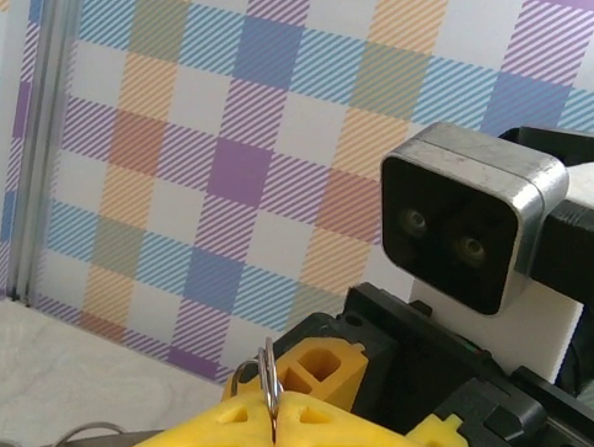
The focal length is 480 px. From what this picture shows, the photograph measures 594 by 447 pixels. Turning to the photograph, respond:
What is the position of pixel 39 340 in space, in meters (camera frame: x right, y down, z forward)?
(-0.369, 0.168, 0.665)

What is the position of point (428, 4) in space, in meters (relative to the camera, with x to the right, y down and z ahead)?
(0.170, -0.284, 0.642)

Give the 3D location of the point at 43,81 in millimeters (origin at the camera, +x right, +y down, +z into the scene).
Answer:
(-398, -223, 740)

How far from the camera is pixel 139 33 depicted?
731 millimetres

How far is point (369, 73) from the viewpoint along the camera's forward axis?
669 millimetres

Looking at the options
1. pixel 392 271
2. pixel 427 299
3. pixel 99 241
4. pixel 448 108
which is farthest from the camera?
pixel 99 241

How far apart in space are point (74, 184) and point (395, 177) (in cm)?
76.5

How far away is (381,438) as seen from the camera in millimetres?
72

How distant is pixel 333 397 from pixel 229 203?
2.028 feet

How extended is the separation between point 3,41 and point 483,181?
2.503ft

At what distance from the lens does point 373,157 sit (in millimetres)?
684

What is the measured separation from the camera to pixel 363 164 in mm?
689

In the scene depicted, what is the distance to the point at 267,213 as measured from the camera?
0.728 m

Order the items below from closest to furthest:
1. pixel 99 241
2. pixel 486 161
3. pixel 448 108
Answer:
pixel 486 161, pixel 448 108, pixel 99 241

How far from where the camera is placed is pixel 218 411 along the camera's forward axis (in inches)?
3.13

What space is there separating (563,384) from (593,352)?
4.0 cm

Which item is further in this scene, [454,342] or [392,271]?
[392,271]

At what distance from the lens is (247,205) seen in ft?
2.404

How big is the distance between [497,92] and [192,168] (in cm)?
44.0

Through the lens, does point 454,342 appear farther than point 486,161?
Yes

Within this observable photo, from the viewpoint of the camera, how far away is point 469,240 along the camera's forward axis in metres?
0.131

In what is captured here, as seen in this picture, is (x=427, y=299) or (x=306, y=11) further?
(x=306, y=11)

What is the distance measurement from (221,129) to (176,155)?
3.36 inches
